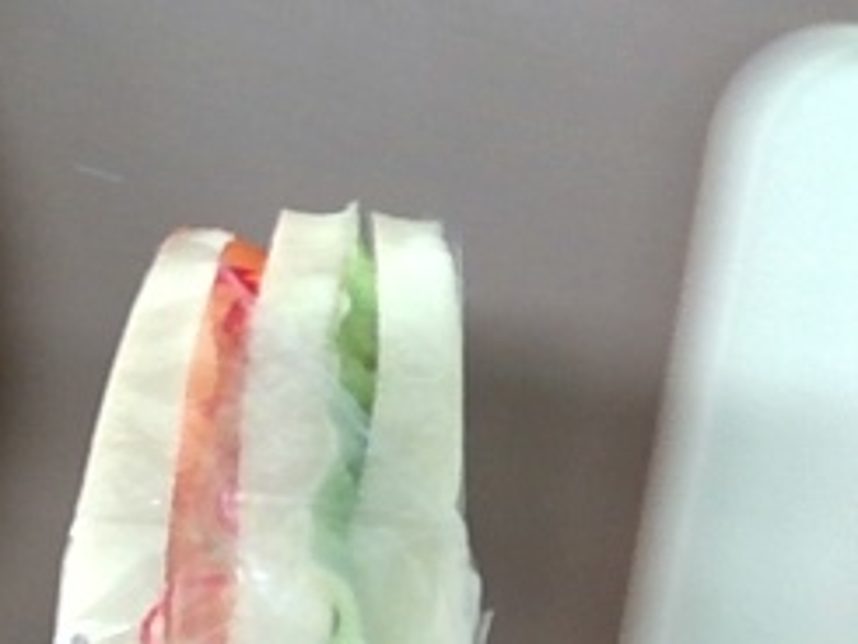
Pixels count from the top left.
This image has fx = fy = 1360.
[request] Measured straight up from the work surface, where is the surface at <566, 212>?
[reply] ~0 millimeters
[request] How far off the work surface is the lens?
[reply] ~388 millimeters
